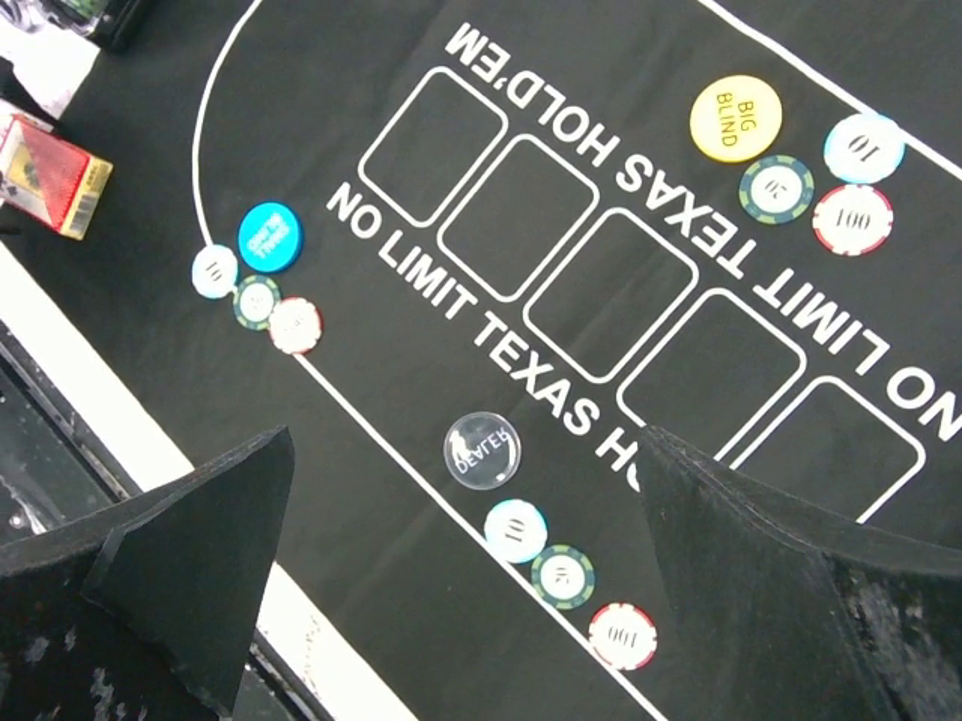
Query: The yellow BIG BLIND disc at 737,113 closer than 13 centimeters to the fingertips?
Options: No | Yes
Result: No
